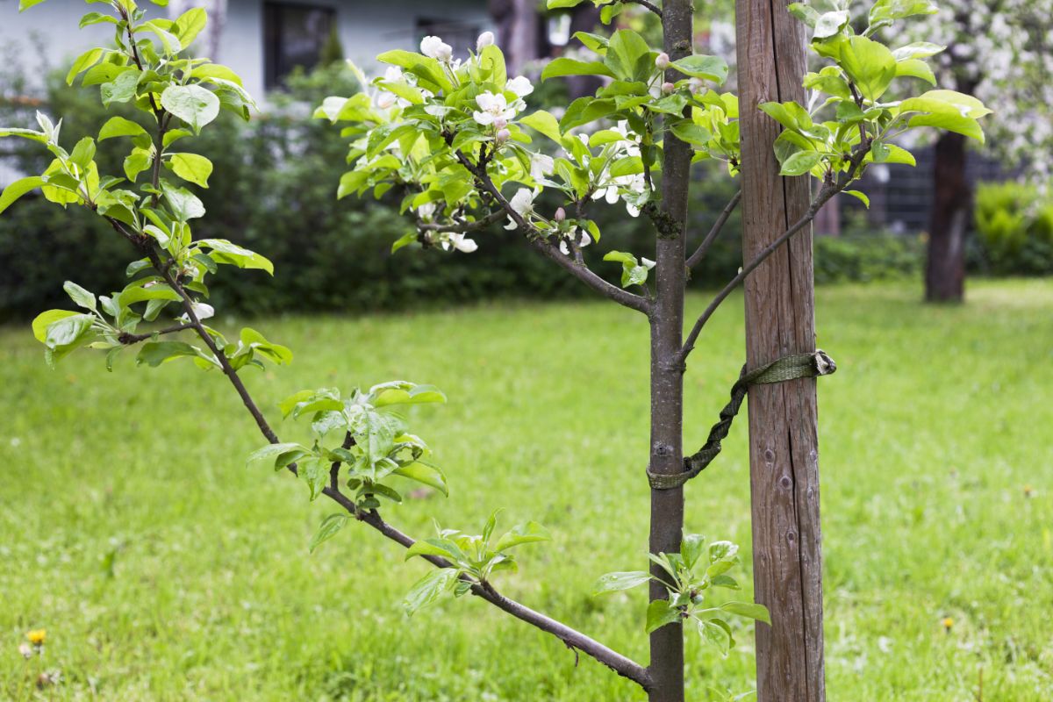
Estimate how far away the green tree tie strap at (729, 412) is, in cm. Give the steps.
Edge pixels: (648, 481), (823, 350)
Physical size: about 33.0 cm
Size in pixels = sqrt((823 - 648)^2 + (481 - 350)^2) = 219 px
Focal length: about 920 px
Depth = focal length * physical size / size in pixels = 920 * 33.0 / 219 = 138.6 cm
